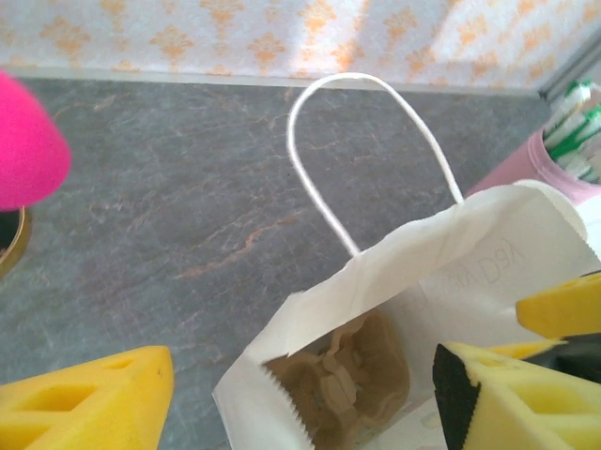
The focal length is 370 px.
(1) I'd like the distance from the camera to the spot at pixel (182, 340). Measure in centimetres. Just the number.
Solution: 39.0
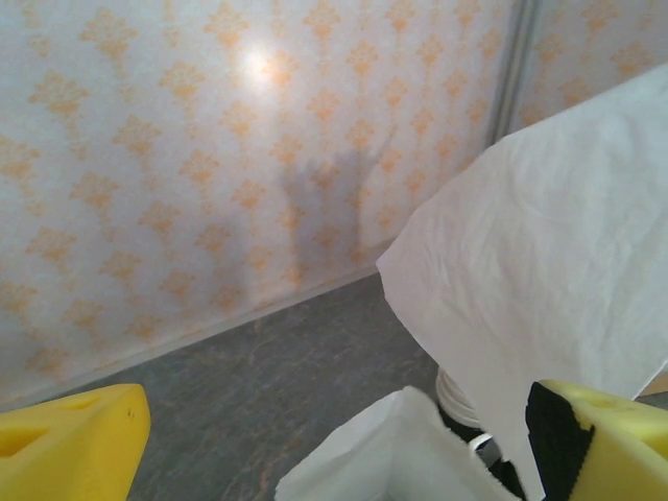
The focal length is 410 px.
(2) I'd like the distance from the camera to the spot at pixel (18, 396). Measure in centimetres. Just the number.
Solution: 62.2
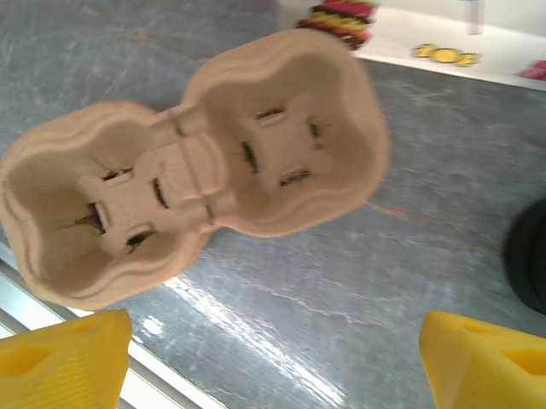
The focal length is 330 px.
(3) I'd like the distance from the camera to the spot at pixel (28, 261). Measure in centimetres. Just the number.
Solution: 17.7
